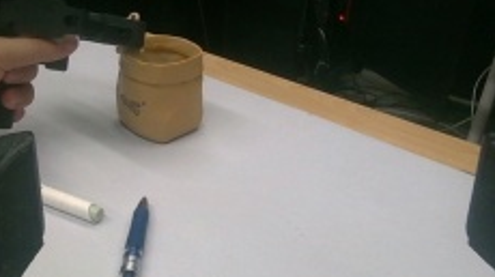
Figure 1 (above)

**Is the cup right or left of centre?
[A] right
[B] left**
B

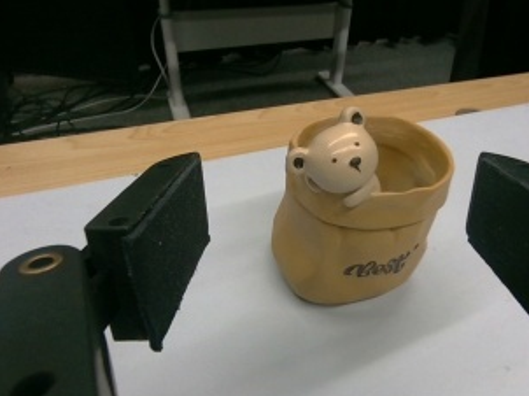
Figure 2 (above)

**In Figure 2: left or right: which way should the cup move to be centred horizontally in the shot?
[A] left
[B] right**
A

